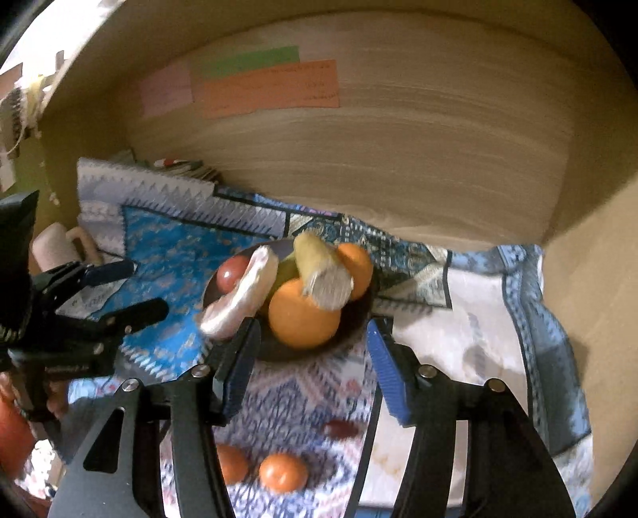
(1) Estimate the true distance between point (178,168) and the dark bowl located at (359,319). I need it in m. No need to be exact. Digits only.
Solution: 0.36
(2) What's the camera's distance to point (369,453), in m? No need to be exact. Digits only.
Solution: 0.15
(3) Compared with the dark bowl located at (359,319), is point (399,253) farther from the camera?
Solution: Yes.
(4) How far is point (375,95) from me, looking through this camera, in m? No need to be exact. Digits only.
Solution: 0.23
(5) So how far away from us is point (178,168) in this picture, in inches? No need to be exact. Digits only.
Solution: 14
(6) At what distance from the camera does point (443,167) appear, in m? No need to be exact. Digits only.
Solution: 0.26
